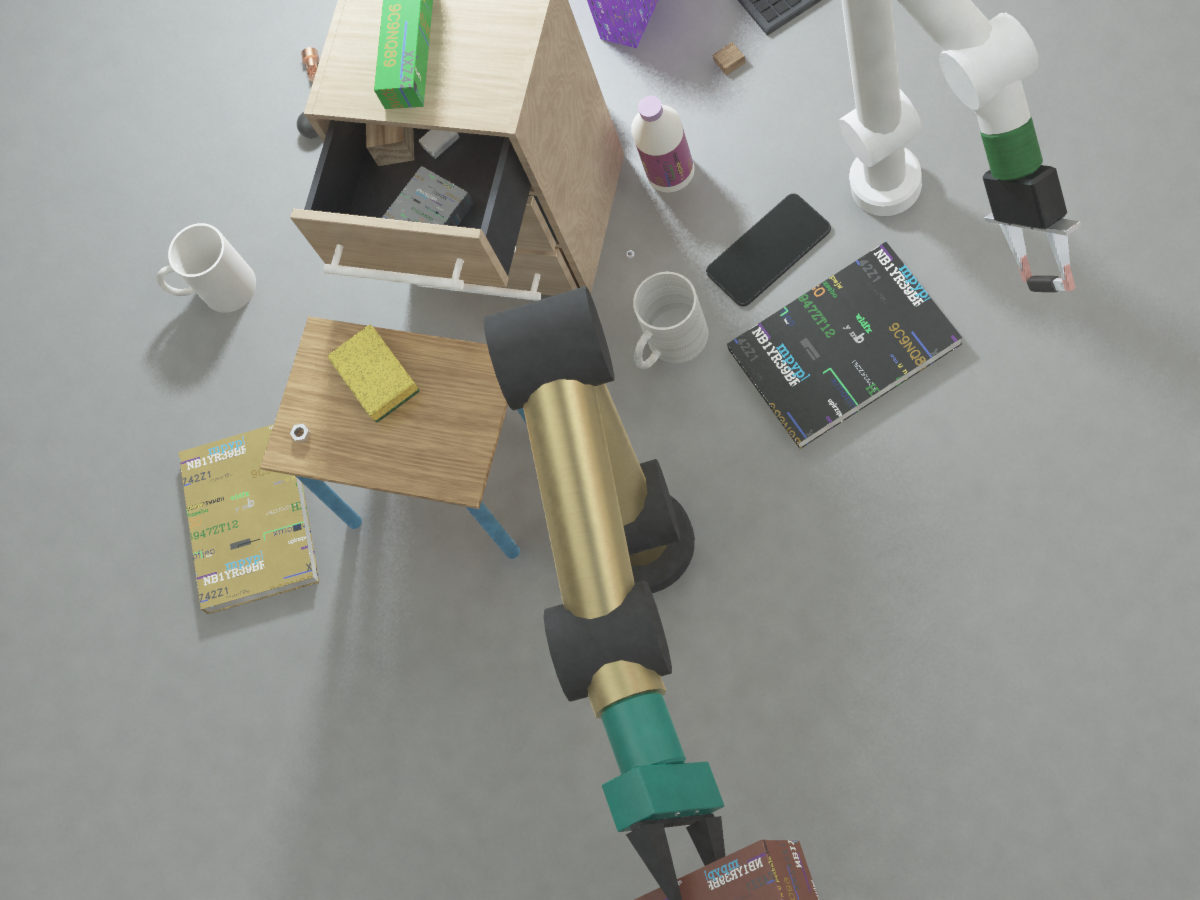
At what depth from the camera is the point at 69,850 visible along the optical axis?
2.209 m

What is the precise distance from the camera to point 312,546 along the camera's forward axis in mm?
2287

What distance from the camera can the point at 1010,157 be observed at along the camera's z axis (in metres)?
1.856

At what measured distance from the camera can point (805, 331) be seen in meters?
2.235

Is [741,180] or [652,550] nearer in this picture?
[652,550]

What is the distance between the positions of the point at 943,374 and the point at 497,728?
70.3cm

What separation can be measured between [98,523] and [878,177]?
1.120 meters

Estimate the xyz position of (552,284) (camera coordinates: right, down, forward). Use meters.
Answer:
(-0.062, -0.215, 2.298)

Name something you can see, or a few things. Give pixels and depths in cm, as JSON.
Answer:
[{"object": "mug", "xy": [669, 309], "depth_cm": 230.0}, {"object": "box", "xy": [430, 201], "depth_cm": 206.3}]

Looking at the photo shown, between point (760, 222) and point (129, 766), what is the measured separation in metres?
1.067

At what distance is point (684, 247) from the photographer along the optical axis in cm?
233.3

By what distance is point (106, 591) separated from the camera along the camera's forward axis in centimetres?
232.4

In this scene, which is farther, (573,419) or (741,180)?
(741,180)

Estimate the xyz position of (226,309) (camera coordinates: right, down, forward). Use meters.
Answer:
(-0.512, -0.193, 2.427)

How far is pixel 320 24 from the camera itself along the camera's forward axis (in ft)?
8.445

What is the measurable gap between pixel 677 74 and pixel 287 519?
80.4 cm

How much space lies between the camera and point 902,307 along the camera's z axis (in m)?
2.220
